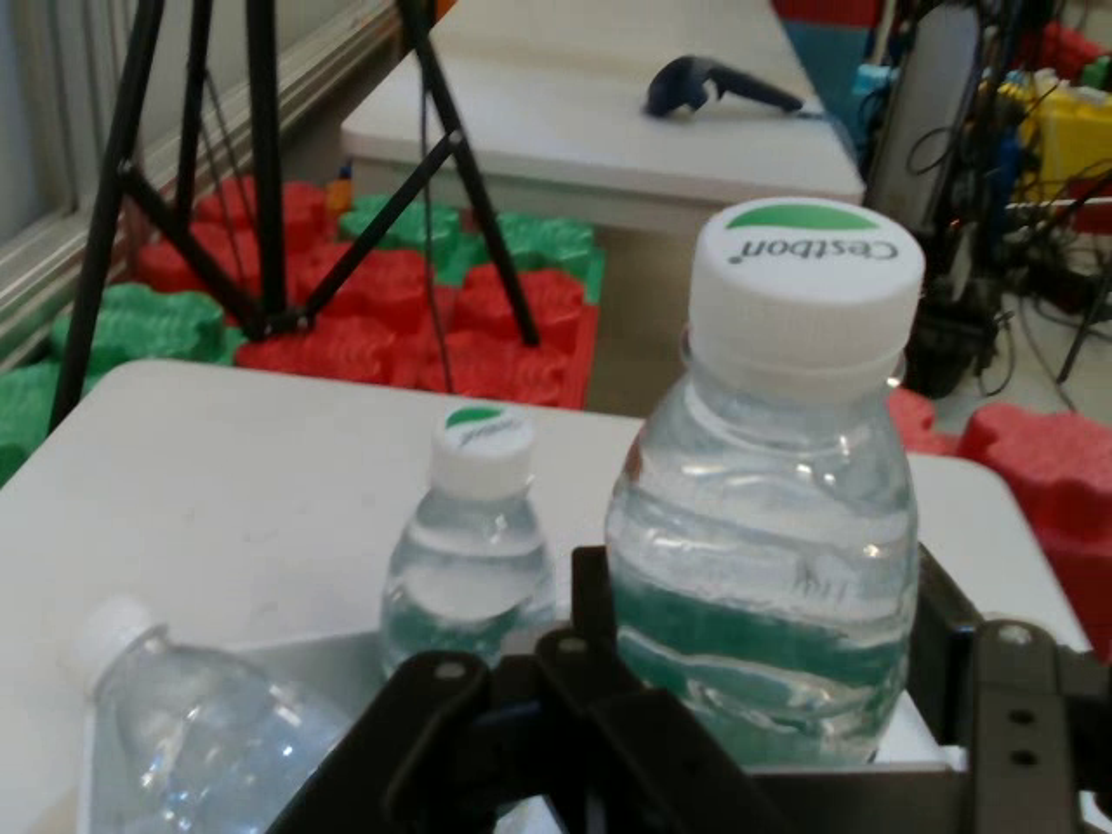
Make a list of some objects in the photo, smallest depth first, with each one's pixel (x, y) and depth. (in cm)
white tray: [344, 669]; 40.3 cm
green plastic block: [26, 395]; 75.9 cm
red plastic block: [1059, 468]; 79.2 cm
red plastic block: [913, 414]; 83.8 cm
red plastic block: [351, 350]; 85.9 cm
black tripod: [271, 313]; 86.0 cm
green plastic block: [136, 322]; 87.1 cm
red plastic block: [160, 264]; 96.1 cm
red plastic block: [388, 285]; 96.4 cm
red plastic block: [555, 299]; 97.6 cm
green plastic block: [409, 230]; 106.6 cm
green plastic block: [567, 245]; 108.0 cm
red plastic block: [306, 219]; 108.8 cm
green plastic block: [471, 252]; 110.3 cm
dark blue handheld scanner: [683, 80]; 128.9 cm

